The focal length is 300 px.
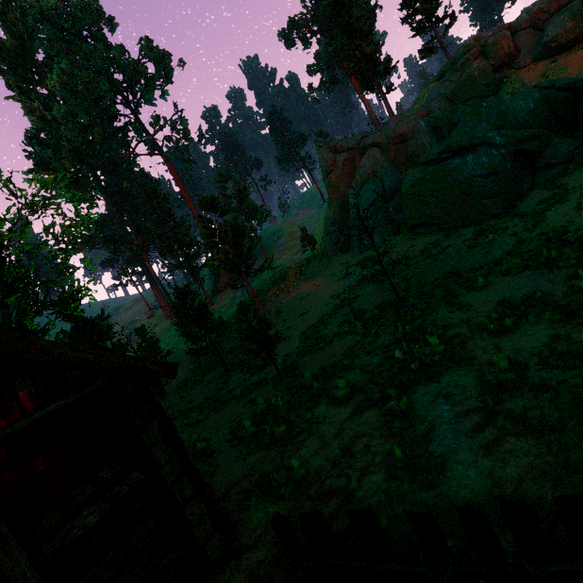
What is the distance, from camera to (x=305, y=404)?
367 inches

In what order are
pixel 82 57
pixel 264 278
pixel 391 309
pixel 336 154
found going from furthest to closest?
pixel 82 57 > pixel 264 278 > pixel 336 154 > pixel 391 309

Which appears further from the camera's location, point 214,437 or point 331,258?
point 331,258

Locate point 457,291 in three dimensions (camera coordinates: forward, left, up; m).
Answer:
(11.78, -6.39, 0.02)

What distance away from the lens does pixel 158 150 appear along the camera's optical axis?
5286 cm

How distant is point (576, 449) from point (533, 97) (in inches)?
871

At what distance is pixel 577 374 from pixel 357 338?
24.1 feet

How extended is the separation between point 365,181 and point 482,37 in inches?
577

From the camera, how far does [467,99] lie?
2713 cm

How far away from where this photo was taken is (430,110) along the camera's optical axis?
28.7m

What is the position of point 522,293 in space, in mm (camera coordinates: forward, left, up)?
(9440, -7113, -73)

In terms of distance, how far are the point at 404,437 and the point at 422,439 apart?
1.11 ft

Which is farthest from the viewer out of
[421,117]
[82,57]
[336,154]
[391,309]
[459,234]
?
[82,57]

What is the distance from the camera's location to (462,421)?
18.5ft

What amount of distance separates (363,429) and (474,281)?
8.32 metres

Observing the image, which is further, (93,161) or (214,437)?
(93,161)

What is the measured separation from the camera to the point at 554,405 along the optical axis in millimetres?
5046

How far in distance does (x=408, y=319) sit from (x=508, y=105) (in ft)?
59.2

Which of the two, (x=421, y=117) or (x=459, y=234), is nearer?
(x=459, y=234)

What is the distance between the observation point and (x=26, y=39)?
5064 cm

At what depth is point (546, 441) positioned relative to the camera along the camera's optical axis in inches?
177

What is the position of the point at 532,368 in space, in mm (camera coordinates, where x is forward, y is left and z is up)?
(6144, -4840, -1548)

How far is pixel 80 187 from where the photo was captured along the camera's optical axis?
54.5m
